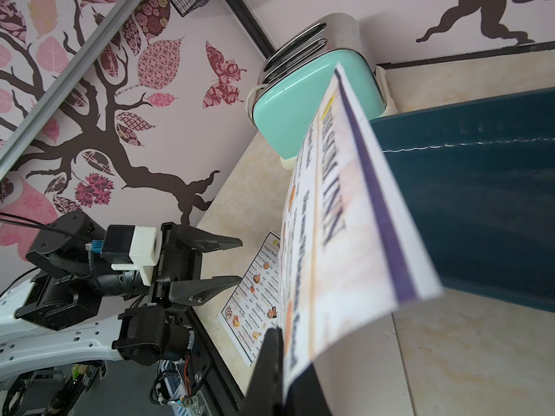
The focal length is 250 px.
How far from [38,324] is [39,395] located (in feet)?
2.259

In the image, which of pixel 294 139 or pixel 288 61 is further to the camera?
pixel 294 139

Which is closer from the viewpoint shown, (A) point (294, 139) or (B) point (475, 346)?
(B) point (475, 346)

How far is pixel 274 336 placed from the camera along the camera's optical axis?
3.41 inches

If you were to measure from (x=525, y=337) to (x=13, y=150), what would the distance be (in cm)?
90.4

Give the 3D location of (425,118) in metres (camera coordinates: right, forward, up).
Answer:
(0.238, 0.389, 0.135)

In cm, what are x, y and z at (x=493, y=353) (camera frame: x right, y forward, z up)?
(24.0, 27.4, -15.1)

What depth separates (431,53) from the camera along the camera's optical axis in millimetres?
534

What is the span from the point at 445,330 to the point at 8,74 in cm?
89.6

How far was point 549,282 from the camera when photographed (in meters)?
0.268

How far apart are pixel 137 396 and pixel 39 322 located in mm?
355

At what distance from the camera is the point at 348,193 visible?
2.82 inches

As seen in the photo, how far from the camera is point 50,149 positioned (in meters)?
0.598

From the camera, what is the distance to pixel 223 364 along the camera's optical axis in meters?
0.496

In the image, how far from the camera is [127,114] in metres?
0.669

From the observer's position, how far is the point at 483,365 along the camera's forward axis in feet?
0.902

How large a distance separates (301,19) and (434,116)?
0.497 metres

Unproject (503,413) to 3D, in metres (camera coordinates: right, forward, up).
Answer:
(0.230, 0.252, -0.194)

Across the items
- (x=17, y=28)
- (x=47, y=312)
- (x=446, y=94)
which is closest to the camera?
(x=47, y=312)

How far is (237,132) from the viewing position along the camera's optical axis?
869 mm

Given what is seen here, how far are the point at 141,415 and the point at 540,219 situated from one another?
2.599 feet

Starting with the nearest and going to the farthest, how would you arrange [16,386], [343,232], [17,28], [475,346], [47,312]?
1. [343,232]
2. [475,346]
3. [47,312]
4. [17,28]
5. [16,386]

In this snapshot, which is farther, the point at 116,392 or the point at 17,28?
the point at 116,392
